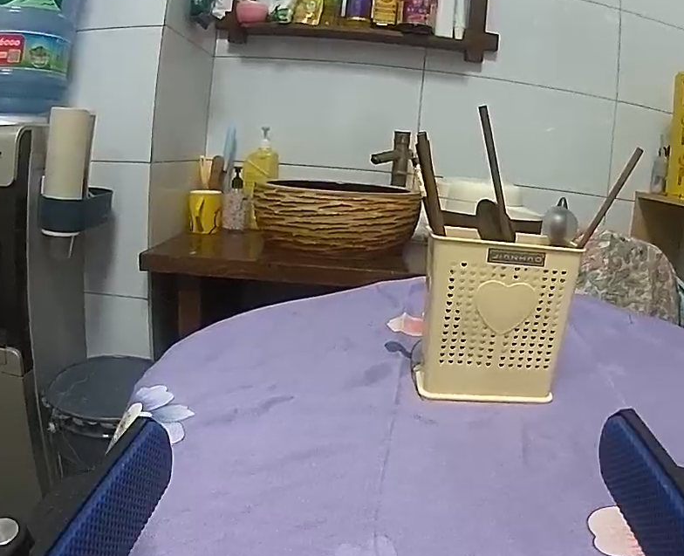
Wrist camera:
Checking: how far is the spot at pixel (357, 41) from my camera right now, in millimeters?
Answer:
1388 mm
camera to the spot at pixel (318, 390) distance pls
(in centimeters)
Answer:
49.4 cm
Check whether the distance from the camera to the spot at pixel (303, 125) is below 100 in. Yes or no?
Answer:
yes
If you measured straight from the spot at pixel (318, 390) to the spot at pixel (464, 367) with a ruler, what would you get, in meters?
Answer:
0.138 m
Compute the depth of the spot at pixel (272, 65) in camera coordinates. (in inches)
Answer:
55.5 in
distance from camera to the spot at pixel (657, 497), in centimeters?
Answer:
7.8 cm
